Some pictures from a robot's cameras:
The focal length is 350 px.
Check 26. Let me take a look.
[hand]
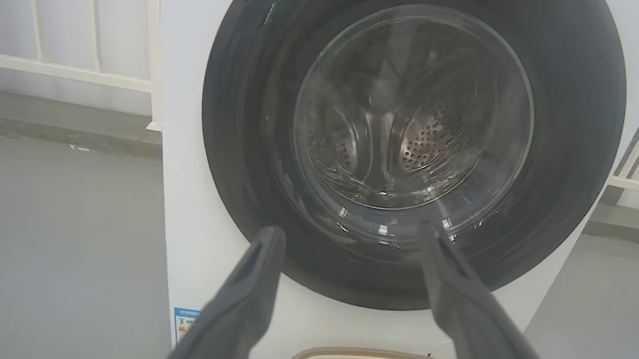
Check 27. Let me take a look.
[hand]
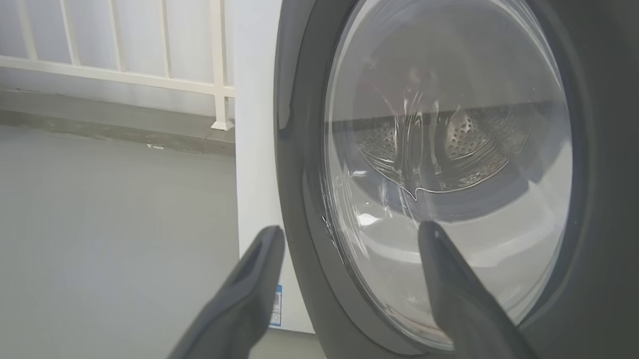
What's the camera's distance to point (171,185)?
Seen from the camera, point (171,185) lies at a depth of 1.066 metres.
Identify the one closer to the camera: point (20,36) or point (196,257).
Between point (20,36) and point (196,257), the lens is nearest to point (196,257).
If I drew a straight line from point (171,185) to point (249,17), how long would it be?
distance from point (171,185) to point (249,17) is roughly 0.781 metres
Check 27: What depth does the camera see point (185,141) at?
The distance between the lens and point (185,141) is 1.256 metres.
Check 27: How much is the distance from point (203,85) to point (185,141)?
Going straight from point (203,85) to point (185,141) covers 0.206 metres.
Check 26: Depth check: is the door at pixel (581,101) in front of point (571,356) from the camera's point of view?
Yes.
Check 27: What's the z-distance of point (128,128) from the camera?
Measured from the camera, point (128,128) is 1.277 metres away.
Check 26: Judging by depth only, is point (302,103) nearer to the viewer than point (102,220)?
Yes.
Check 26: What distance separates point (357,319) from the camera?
From where the picture was taken, point (357,319) is about 0.520 metres away.
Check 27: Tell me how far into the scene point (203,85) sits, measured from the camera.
The camera is separated from point (203,85) by 1.261 metres.
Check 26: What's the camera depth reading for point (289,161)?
The z-distance from the camera to point (289,161) is 0.412 metres.
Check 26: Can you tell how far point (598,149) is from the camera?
The depth of point (598,149) is 0.346 metres.
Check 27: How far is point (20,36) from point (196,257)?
The distance of point (20,36) from point (196,257) is about 1.138 metres.
